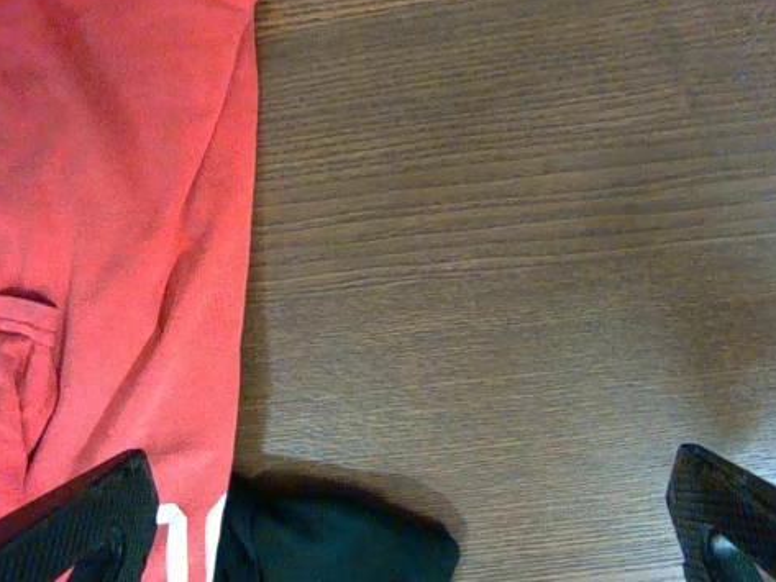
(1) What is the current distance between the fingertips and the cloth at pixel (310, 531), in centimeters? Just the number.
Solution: 15.3
